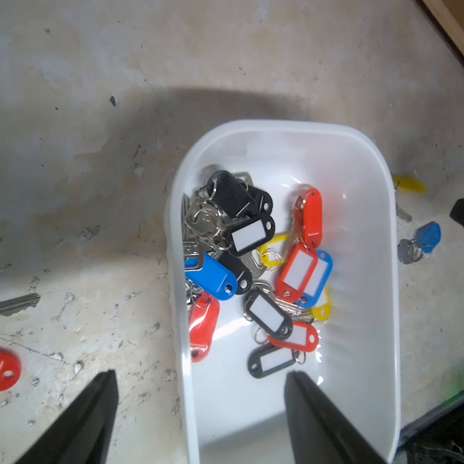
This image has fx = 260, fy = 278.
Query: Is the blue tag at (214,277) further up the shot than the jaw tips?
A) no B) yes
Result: B
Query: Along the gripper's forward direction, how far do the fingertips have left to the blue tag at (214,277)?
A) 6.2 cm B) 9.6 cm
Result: B
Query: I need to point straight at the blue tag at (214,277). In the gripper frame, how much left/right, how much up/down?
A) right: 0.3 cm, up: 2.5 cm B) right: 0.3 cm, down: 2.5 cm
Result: B
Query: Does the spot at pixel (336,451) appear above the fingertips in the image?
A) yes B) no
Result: B
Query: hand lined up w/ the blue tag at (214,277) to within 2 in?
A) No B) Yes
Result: B
